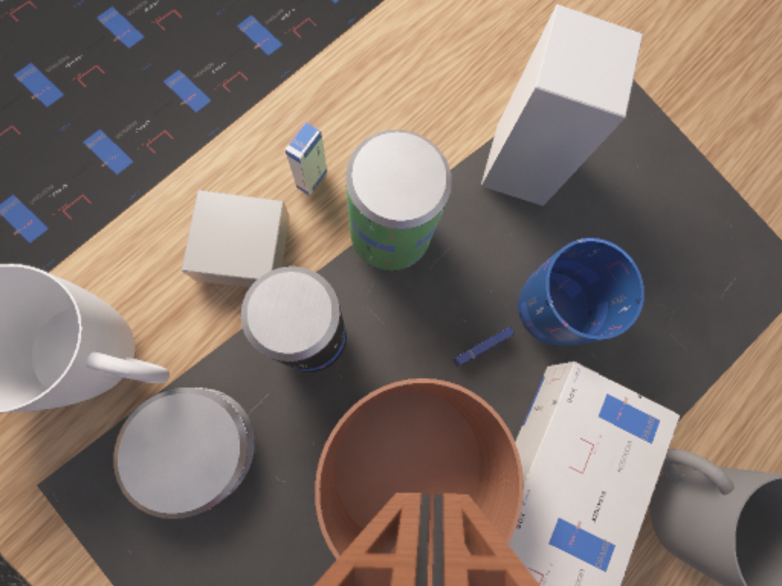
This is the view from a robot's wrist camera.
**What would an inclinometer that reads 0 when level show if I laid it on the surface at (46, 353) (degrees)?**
0

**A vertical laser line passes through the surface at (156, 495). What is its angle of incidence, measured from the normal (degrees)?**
0

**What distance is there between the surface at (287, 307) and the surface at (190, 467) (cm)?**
15

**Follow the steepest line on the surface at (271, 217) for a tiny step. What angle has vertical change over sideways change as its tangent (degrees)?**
1

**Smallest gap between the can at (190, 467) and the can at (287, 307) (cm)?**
4

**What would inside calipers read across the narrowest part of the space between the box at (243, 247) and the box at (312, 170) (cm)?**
2

